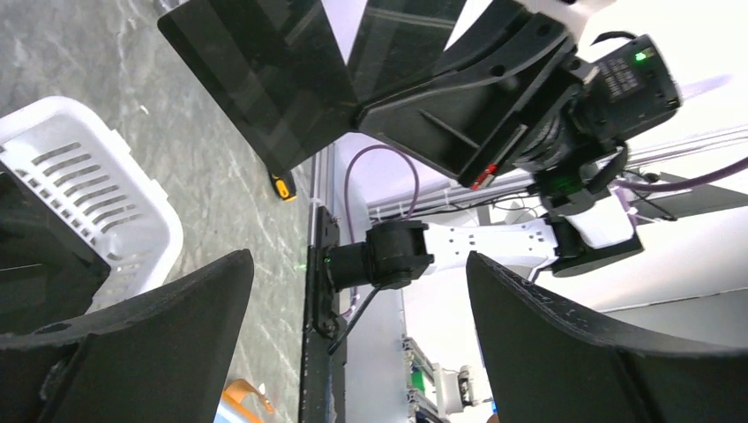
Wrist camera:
- If the end effector travels 0.11 meters straight along where it's pointed, does it stop short of the white basket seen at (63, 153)?
A. No B. Yes
- A
- Which way is the white basket, left or right of the gripper jaws?
A. right B. left
- B
